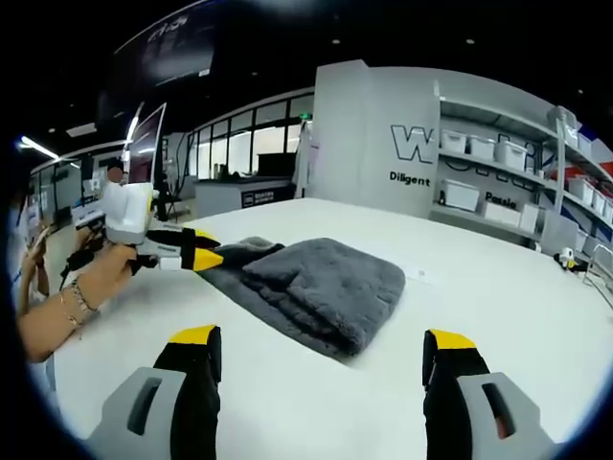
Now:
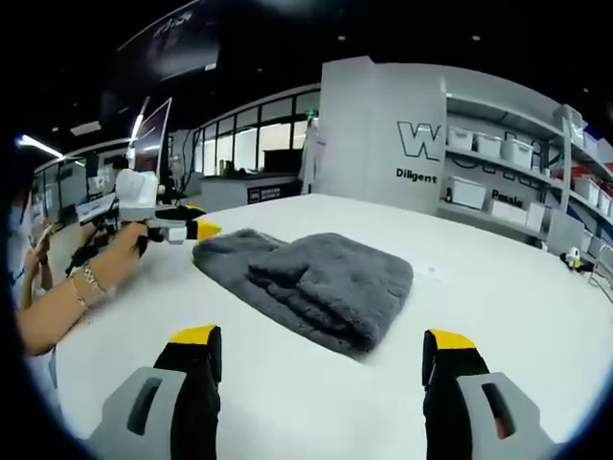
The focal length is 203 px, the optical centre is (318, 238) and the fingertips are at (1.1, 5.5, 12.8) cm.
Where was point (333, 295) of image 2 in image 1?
[320, 300]
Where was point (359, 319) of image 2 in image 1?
[345, 324]
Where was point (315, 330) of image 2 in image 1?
[303, 333]
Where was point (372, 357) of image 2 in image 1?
[357, 361]
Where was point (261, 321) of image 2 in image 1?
[255, 324]
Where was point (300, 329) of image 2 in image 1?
[289, 331]
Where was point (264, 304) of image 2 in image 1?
[256, 306]
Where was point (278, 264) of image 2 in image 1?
[271, 269]
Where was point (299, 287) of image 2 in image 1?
[289, 291]
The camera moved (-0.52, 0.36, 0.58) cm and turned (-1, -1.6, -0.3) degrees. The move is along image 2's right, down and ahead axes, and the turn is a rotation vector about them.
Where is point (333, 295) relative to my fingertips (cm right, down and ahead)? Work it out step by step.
Same point in image 1: (320, 300)
Lens distortion: small
With the camera's turn undone = (320, 300) rotated by (1, 1.6, 0.3) degrees = (325, 296)
Shift in x = 325 − 333 = -8 px, too small to triangulate
Estimated depth ≈ 20.0 cm
Right of the camera = (x − centre x) × depth ÷ focal length = (333 − 318) × 20.0 ÷ 203 = 1.5 cm
Down from the camera = (y − centre y) × depth ÷ focal length = (295 − 238) × 20.0 ÷ 203 = 5.6 cm
From the fingertips = (right, down, depth) − fingertips = (1.5, 5.6, 20.0) − (1.1, 5.5, 12.8) = (0.4, 0.1, 7.2) cm
Between the fingers? no
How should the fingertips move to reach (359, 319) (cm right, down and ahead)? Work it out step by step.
Same point in image 1: (345, 324)
Lens distortion: small
With the camera's turn undone = (345, 324) rotated by (1, 1.6, 0.3) degrees = (350, 320)
Shift in x = 350 − 359 = -9 px, too small to triangulate
Estimated depth ≈ 17.5 cm
Right of the camera ≈ 3.8 cm
Down from the camera ≈ 7.5 cm
From the fingertips = (right, down, depth) − fingertips = (3.8, 7.5, 17.5) − (1.1, 5.5, 12.8) = (2.7, 2.0, 4.7) cm
Between the fingers? no
